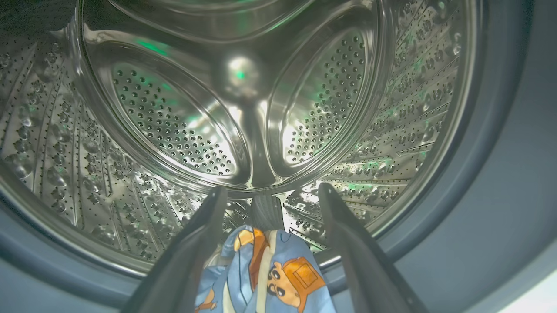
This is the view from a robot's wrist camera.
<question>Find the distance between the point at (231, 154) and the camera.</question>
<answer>42.0 cm.</answer>
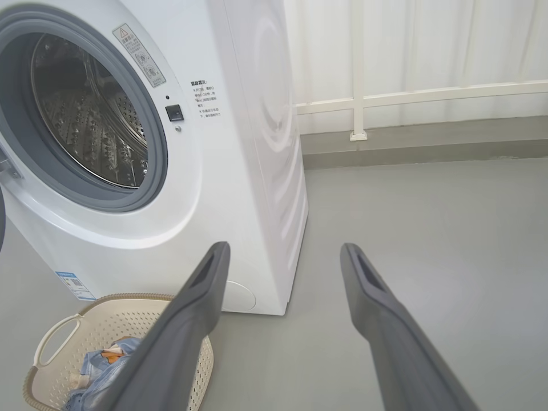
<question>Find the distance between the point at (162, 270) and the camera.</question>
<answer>59.3 cm.</answer>
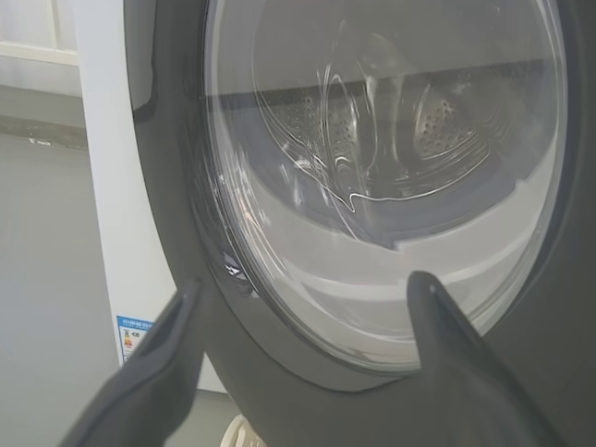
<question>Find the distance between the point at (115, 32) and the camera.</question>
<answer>41.9 cm.</answer>
